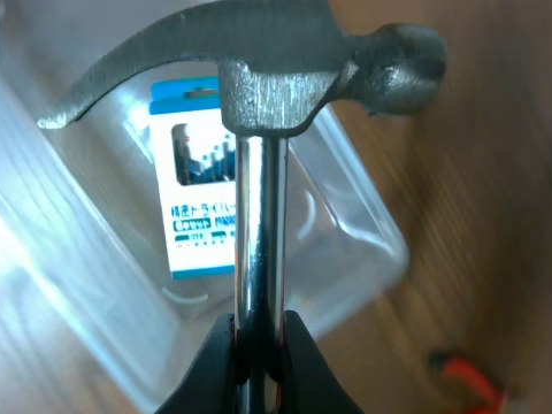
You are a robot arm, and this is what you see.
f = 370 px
Input: Say which is nearer to the lens: the spot at 459,367 or the spot at 109,319. Return JSON.
Output: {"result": "spot at 109,319"}
Input: Find the distance between the spot at 262,280 and the camera. Answer in cm. Return JSON.
Output: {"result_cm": 7.5}
Input: The spot at 481,245 — depth? Answer in cm. Return JSON.
Output: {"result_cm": 34.7}
Input: distance from camera to the spot at 166,97? Answer in cm. Return JSON.
Output: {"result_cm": 27.7}
Input: Guess how far the spot at 84,18 is from the lens. Answer in cm. Return JSON.
Output: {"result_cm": 27.5}
Input: Looking at this photo, what's the depth of the spot at 136,362? Answer in cm. Return JSON.
Output: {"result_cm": 31.5}
Input: distance the spot at 136,362 and the spot at 459,367
Answer in cm. Return JSON.
Output: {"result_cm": 29.6}
